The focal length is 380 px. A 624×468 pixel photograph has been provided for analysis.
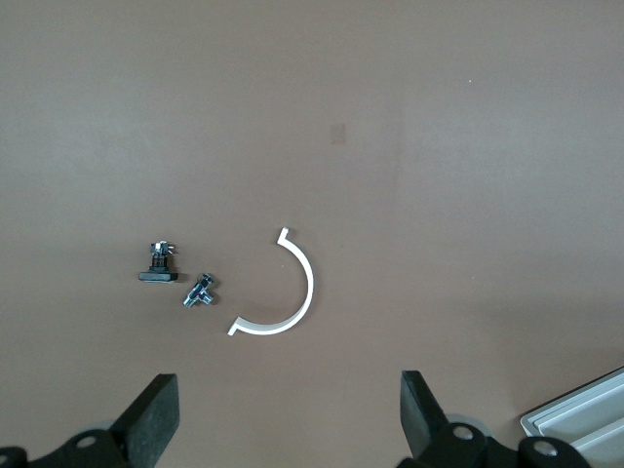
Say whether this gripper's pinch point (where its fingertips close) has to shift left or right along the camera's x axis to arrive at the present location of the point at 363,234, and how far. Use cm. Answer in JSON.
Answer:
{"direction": "right", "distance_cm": 8.6}

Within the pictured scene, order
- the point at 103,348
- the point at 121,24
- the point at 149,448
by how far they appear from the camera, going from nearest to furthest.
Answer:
1. the point at 149,448
2. the point at 121,24
3. the point at 103,348

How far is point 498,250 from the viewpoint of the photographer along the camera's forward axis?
0.599 m

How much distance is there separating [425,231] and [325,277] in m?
0.175

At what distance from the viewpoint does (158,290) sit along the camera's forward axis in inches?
24.14

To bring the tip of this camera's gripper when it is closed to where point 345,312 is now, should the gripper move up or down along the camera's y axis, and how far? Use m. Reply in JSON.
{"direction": "down", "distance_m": 0.058}

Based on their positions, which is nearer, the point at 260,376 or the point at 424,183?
the point at 424,183

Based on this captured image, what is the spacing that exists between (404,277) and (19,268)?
0.626 m

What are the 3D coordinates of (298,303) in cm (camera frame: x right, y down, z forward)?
(-2.6, 10.6, 61.4)

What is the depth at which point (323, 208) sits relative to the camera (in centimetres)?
59.2

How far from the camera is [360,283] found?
23.95 inches

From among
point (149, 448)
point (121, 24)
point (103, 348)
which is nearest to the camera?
point (149, 448)

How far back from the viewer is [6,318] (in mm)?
623

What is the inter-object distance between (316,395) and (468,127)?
496 millimetres

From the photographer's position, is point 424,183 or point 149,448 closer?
point 149,448

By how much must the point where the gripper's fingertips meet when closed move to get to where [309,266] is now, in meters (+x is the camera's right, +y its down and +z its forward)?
(0.002, -0.017, 0.440)

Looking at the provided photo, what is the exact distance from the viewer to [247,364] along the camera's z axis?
629 millimetres

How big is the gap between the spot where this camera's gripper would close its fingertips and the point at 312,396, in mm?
514

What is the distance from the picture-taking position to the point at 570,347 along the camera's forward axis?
0.620 metres

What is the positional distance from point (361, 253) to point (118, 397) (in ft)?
1.576

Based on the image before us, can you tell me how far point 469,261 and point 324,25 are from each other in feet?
1.392

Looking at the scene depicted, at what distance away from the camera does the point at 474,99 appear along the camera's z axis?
56.7 cm

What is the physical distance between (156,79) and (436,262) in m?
0.517

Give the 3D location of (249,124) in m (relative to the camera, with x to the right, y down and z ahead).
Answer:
(-0.101, -0.174, 0.576)

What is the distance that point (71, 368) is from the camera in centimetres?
63.4

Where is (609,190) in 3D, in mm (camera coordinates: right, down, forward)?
(460, -74, 584)
